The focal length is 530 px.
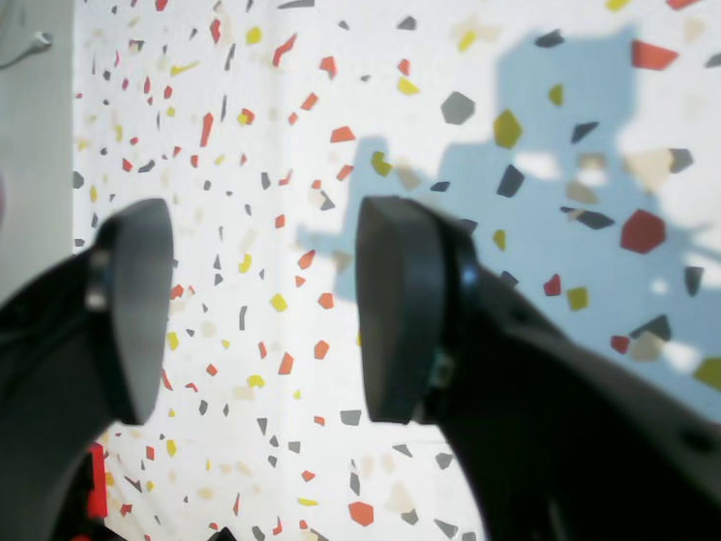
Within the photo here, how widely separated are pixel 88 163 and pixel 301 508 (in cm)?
31.4

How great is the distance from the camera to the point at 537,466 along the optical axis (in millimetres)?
75

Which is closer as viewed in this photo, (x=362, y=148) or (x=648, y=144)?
(x=648, y=144)

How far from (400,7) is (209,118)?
0.138 m

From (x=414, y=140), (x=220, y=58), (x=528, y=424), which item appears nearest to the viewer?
(x=528, y=424)

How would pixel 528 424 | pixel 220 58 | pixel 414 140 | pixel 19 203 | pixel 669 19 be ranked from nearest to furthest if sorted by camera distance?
pixel 528 424
pixel 669 19
pixel 414 140
pixel 220 58
pixel 19 203

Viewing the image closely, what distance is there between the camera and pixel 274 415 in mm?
294

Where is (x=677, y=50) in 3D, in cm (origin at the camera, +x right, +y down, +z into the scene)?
(10.3, -7.2, 19.1)

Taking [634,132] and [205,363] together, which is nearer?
[634,132]

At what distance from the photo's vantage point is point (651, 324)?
197 mm

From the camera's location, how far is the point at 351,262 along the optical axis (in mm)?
265

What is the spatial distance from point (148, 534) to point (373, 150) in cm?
31.3

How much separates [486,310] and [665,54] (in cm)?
15.6

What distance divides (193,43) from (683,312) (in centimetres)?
30.3

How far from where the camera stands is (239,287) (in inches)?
12.16

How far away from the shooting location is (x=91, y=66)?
1.315 feet

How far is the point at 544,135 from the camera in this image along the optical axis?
0.215 m

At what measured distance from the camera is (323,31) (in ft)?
0.892

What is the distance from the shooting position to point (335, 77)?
26.8 cm

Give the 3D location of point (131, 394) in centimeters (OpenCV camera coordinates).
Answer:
(-4.1, 2.2, 8.8)

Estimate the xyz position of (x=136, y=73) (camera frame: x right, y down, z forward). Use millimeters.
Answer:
(-164, -145, 366)

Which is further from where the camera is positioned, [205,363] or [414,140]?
[205,363]

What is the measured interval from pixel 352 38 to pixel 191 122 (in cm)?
12.9
